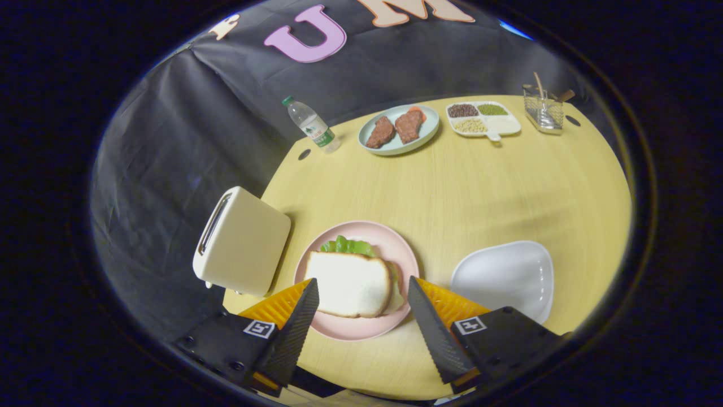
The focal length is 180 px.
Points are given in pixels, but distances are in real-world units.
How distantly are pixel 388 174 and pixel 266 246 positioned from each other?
11.92 inches

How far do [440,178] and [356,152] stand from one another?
0.812 feet

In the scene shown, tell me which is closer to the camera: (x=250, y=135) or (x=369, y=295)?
(x=369, y=295)

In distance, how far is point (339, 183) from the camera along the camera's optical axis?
423 millimetres

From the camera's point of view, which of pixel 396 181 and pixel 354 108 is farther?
pixel 354 108

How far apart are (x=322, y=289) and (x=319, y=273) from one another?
0.028m

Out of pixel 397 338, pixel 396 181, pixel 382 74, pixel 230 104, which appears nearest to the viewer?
pixel 397 338

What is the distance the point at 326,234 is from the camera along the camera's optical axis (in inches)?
12.34

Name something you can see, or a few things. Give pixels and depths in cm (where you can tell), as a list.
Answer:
- pink plate (395, 249): 25.8 cm
- cream toaster (243, 243): 29.0 cm
- pale blue plate (373, 148): 42.0 cm
- wooden table (480, 192): 25.6 cm
- white tray (505, 277): 17.0 cm
- water bottle (312, 125)

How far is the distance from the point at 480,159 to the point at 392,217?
20.6 cm

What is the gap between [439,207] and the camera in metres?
0.279

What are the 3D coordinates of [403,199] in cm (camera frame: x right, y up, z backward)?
(6.5, 2.3, -32.0)

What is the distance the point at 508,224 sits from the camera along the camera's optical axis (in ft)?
0.685

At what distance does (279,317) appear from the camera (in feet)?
0.255

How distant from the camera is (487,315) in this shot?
0.210ft

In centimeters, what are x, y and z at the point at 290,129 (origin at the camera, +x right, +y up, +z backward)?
(-35.2, 42.8, -72.5)

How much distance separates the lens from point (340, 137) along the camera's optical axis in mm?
559

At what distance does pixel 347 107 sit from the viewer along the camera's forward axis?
0.613 metres
